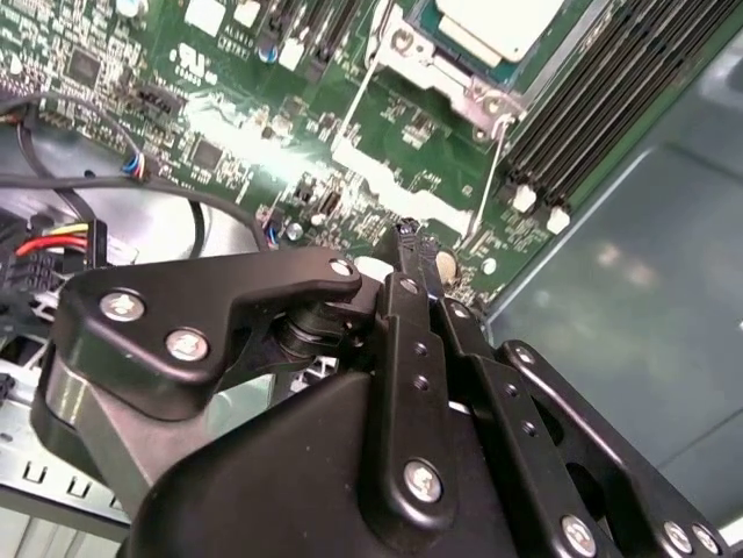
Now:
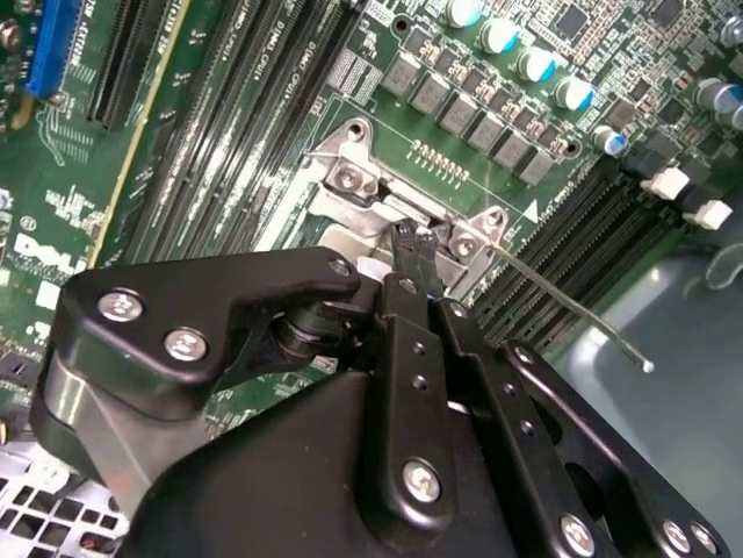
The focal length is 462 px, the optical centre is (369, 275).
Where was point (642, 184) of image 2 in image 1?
out of view
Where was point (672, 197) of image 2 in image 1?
out of view
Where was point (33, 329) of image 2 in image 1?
[176, 54]
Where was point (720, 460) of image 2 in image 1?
out of view
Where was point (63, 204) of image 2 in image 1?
out of view
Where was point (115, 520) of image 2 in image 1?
hidden
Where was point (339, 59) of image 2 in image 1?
out of view
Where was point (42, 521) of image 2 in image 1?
hidden
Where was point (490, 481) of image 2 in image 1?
on the gripper
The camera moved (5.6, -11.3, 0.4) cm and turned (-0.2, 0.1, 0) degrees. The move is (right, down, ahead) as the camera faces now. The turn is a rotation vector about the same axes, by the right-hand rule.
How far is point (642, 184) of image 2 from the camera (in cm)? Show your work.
In image 1: out of view, so can't triangulate
Depth ≈ 14.1 cm
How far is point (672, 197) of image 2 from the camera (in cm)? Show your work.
In image 1: out of view, so can't triangulate
Depth ≈ 13.5 cm
